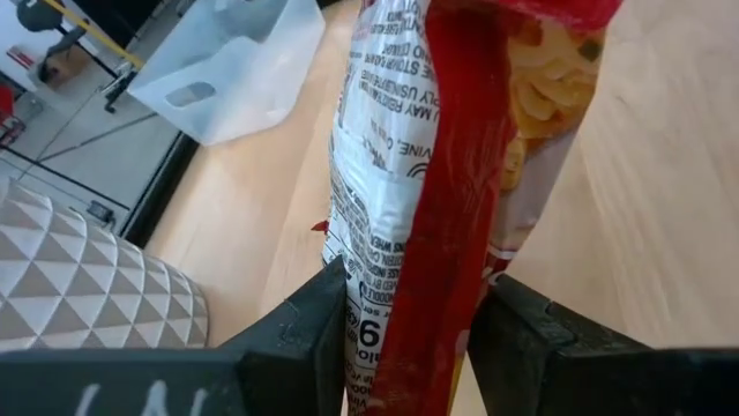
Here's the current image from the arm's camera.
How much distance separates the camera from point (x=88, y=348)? 17.3 centimeters
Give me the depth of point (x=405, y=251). 6.7 centimeters
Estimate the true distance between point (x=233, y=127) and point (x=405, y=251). 33.3 centimeters
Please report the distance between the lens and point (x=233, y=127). 35.6 centimeters
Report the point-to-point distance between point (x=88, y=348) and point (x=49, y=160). 462.1 centimeters
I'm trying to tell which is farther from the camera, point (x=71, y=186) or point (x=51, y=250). point (x=71, y=186)
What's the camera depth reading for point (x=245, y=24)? 46.6 centimeters
